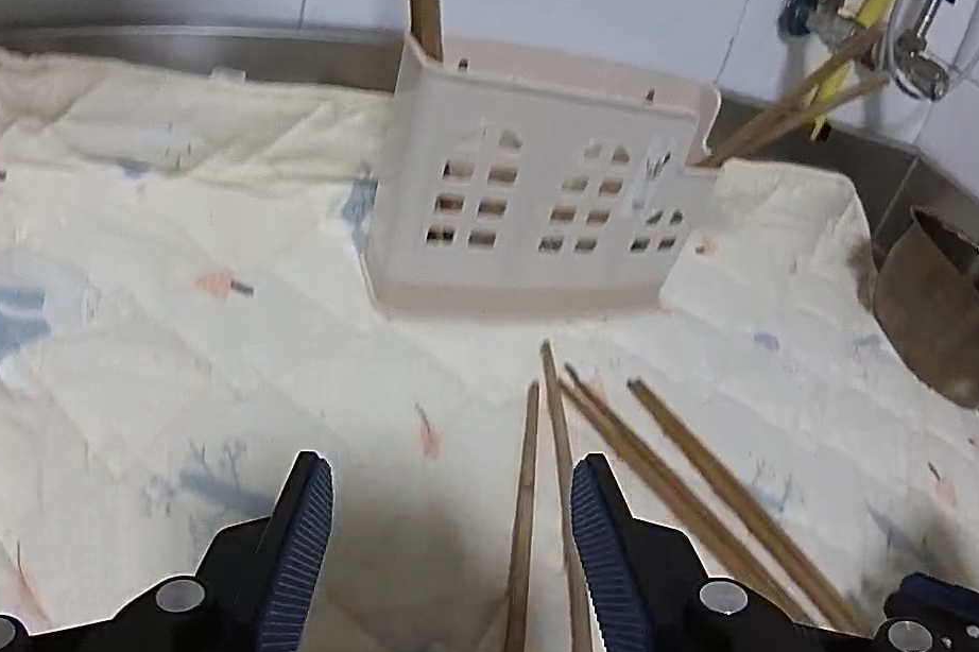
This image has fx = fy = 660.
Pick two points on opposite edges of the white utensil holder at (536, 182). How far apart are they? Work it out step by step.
True span ~ 15.0 cm
Edge pixels: (524, 313), (567, 54)
Apparent span = sqrt((567 - 524)**2 + (313 - 54)**2) = 263 px
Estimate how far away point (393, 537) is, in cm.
25.4
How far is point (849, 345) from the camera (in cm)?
44.5
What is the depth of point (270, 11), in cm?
37.2
